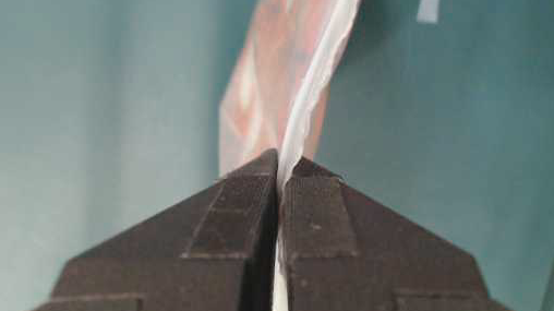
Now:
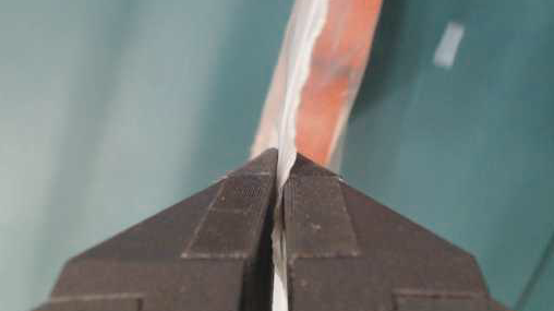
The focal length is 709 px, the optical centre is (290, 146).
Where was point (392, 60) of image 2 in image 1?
[375, 28]
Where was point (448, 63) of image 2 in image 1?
[432, 20]
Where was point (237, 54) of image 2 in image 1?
[225, 49]
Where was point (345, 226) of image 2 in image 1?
on the gripper
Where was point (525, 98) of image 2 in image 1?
[518, 43]
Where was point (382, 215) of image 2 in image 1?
on the gripper
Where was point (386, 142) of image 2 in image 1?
[386, 111]
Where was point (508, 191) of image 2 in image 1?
[520, 140]
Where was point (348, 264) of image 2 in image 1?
on the gripper
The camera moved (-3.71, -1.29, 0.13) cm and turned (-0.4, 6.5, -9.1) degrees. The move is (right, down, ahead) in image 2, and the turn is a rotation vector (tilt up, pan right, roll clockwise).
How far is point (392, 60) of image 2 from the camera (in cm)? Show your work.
Same point in image 1: (375, 28)
Lens distortion: small
Corrected for the turn = (375, 28) rotated by (0.4, -6.5, 9.1) degrees = (312, 32)
Disparity in x = 312 − 392 = -80 px
Pixels from centre = 312 − 290 = 22 px
Depth = (focal length × move right − pixels from centre × move ahead) / disparity = (709 × (-3.71) − 22 × 0.13) / (-80) = (-2630.39 − 2.86) / (-80) = -2633.25 / (-80) = 32.9 cm
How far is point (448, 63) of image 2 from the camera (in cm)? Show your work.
Same point in image 1: (432, 20)
Lens distortion: small
Corrected for the turn = (432, 20) rotated by (0.4, -6.5, 9.1) degrees = (368, 35)
Disparity in x = 368 − 448 = -80 px
Pixels from centre = 368 − 290 = 78 px
Depth = (focal length × move right − pixels from centre × move ahead) / disparity = (709 × (-3.71) − 78 × 0.13) / (-80) = (-2630.39 − 10.14) / (-80) = -2640.53 / (-80) = 33.0 cm
